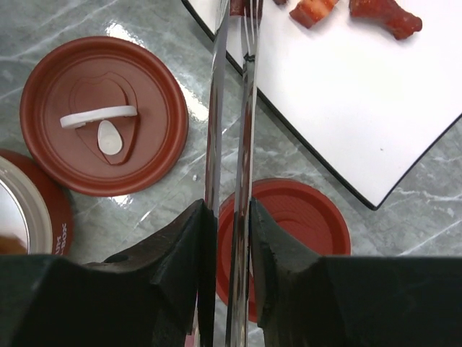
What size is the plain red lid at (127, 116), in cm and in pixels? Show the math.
Real size ~ 11.4 cm
Edge pixels: (20, 116), (188, 116)
Size in pixels = 188 - 20 = 168 px
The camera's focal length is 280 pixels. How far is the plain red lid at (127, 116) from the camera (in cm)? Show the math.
Depth = focal length * real size / size in pixels = 280 * 11.4 / 168 = 19.0 cm
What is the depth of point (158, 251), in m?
0.081
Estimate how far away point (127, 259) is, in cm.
7.2
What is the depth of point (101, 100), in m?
0.199
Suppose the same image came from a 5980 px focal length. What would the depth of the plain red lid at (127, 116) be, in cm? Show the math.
Depth = focal length * real size / size in pixels = 5980 * 11.4 / 168 = 405.8 cm
